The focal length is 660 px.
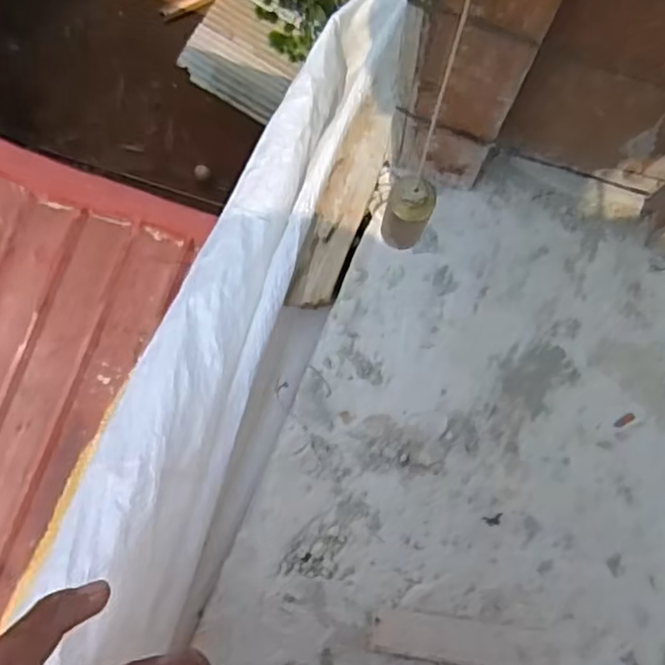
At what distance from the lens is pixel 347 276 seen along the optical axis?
498mm

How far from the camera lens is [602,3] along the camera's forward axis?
320mm

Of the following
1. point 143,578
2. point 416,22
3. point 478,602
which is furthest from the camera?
point 478,602

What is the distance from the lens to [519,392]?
47.2 centimetres

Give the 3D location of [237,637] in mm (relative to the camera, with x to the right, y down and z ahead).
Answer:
(-64, 205, 453)

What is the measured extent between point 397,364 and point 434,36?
0.229 meters

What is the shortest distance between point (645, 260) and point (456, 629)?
294 mm

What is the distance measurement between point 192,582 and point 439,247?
29.6 cm

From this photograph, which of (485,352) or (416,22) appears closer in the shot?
(416,22)

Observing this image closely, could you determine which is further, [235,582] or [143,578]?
[235,582]

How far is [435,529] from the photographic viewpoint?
1.521 ft

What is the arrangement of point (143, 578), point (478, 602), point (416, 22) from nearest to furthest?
point (416, 22), point (143, 578), point (478, 602)

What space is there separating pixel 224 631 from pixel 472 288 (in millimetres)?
293

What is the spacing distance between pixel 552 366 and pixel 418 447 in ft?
0.369

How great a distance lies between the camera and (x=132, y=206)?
2.777 metres

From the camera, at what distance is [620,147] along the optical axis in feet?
1.411

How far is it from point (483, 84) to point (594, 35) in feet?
0.204

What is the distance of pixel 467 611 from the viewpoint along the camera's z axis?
45.3cm

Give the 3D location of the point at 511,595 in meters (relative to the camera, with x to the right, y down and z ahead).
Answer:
(0.121, 0.178, 0.451)

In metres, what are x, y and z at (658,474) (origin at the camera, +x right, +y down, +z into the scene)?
(0.228, 0.099, 0.460)

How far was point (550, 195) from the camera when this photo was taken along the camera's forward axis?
0.490 meters

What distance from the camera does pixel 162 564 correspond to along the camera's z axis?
432 mm

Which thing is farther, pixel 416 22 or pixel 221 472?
pixel 221 472
